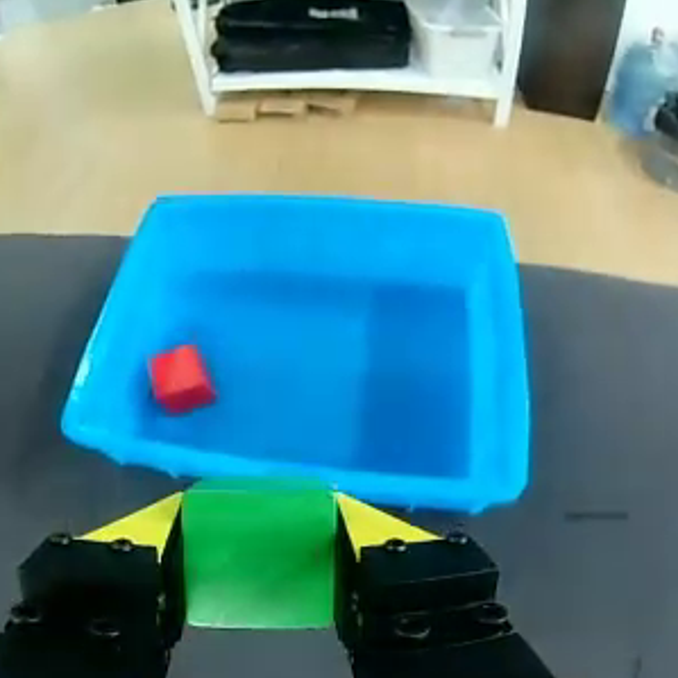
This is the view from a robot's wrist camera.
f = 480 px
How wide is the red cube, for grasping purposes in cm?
3.4
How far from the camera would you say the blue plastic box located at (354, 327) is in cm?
31.3
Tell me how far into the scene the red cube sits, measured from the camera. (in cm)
27.3
